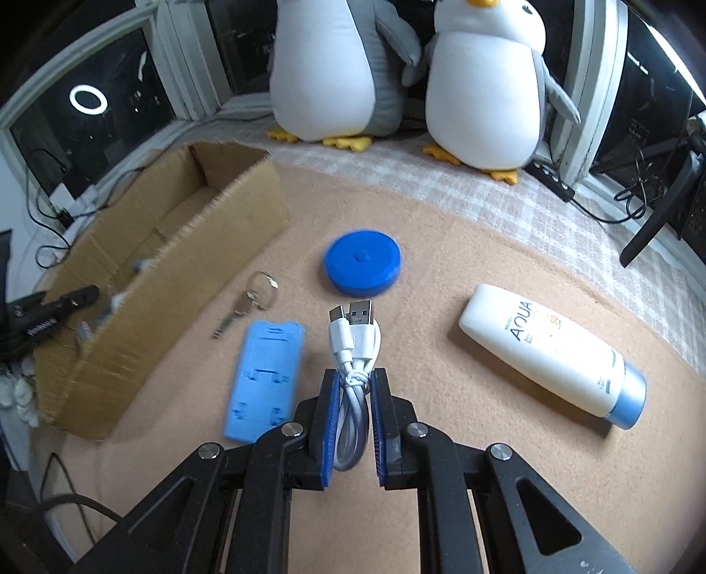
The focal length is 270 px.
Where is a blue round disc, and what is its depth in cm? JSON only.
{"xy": [363, 267], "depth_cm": 17.0}
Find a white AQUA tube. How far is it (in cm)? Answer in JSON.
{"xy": [552, 353], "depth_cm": 11.7}
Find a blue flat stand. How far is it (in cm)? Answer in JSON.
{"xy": [265, 380], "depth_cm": 14.7}
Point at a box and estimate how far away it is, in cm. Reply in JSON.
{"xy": [146, 283], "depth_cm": 12.1}
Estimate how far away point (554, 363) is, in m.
0.12
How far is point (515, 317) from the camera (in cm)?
13.2
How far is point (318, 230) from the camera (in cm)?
20.8
